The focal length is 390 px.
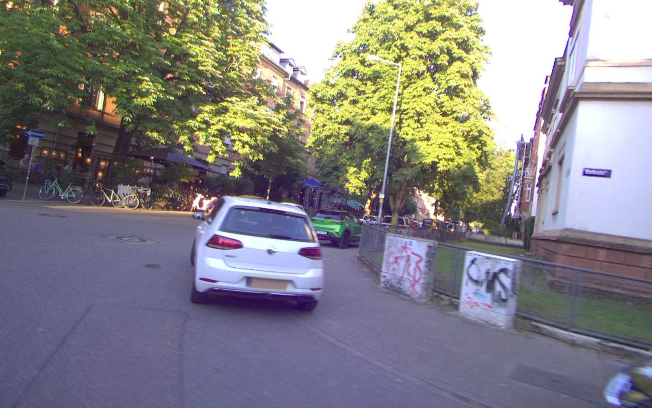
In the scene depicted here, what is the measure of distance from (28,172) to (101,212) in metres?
5.38

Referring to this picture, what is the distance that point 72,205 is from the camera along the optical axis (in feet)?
59.5

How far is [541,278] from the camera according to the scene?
12.1 meters

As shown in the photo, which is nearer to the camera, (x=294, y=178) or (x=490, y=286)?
(x=490, y=286)

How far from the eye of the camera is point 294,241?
5141 millimetres

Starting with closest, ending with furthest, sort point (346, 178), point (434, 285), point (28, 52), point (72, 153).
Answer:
point (434, 285), point (28, 52), point (72, 153), point (346, 178)

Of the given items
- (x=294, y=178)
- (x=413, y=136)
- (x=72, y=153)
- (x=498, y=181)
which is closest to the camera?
(x=413, y=136)

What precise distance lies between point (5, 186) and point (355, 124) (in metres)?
15.0

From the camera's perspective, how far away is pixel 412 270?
7.48 m

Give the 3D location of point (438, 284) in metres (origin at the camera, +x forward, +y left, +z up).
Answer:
(8.37, -2.41, -1.66)

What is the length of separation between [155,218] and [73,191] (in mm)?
3980

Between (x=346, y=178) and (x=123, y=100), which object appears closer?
(x=123, y=100)

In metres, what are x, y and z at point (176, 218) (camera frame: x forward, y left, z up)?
(20.07, 7.54, -0.70)

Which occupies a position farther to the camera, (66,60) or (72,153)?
(72,153)

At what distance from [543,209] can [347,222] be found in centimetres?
1246

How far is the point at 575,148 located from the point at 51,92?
646 inches

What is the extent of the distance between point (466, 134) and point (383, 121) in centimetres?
499

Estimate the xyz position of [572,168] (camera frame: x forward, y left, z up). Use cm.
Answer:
(966, -617, 87)

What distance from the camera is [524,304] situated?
294 inches

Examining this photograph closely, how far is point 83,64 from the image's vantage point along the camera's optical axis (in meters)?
13.9

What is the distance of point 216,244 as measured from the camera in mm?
5003

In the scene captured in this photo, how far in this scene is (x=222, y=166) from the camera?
3741 centimetres

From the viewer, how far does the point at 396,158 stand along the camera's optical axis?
815 inches
